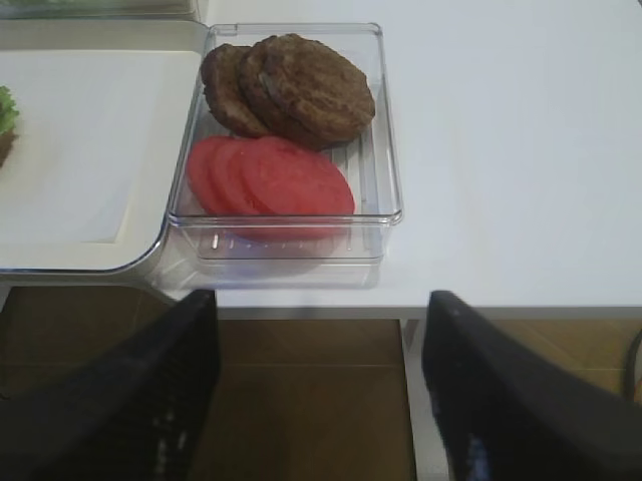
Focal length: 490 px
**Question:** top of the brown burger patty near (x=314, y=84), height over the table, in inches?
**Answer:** 2.5 inches.

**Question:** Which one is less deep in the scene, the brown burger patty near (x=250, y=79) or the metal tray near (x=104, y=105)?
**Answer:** The brown burger patty.

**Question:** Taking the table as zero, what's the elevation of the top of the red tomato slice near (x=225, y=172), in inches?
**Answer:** 1.9 inches.

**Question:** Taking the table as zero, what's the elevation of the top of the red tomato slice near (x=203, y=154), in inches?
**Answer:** 1.9 inches.

